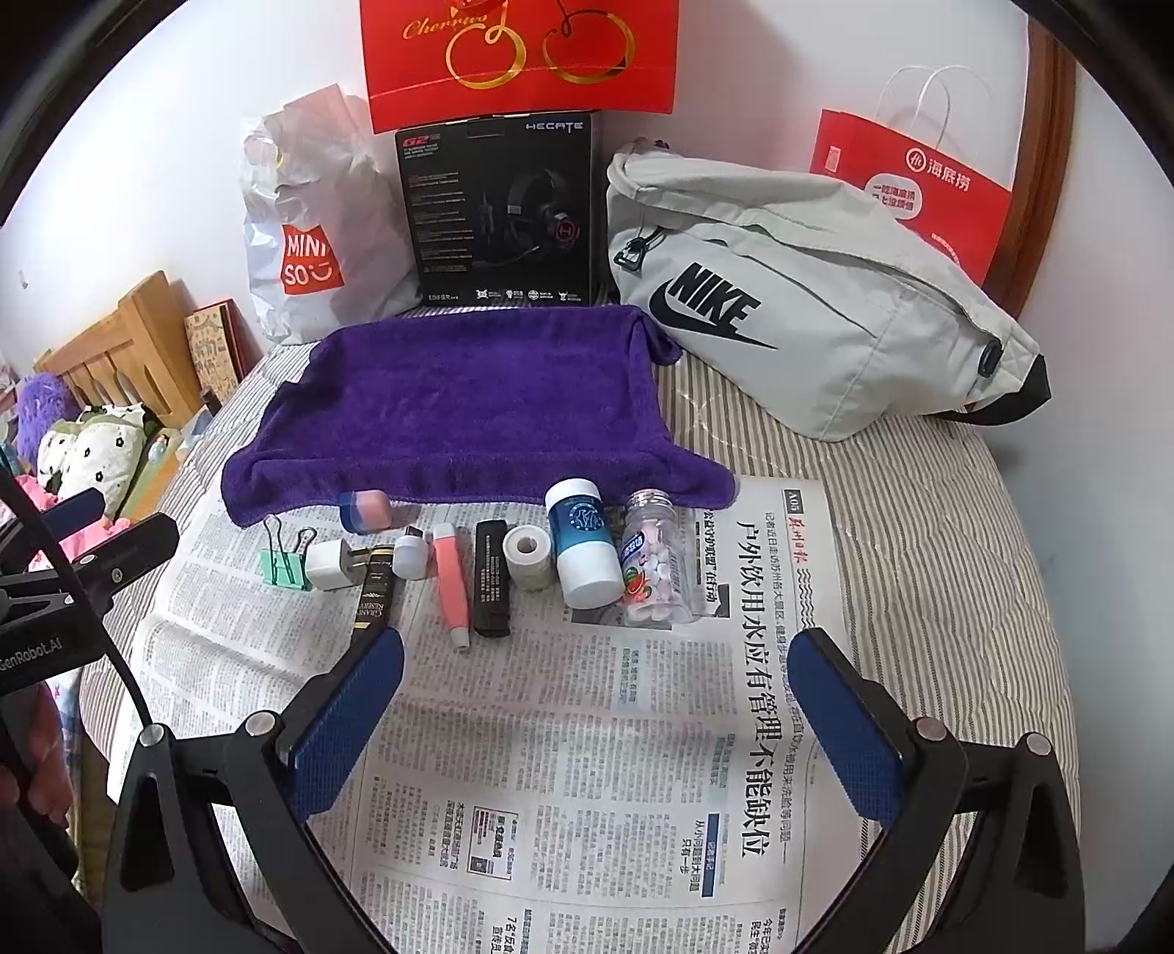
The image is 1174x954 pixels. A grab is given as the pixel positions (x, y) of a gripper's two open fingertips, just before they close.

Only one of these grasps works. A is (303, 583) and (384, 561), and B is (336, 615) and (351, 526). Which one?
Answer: A

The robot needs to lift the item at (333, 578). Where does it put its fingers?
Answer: [[324, 534], [349, 611]]

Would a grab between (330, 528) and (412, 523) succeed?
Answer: Yes

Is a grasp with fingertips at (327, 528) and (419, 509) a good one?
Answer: Yes

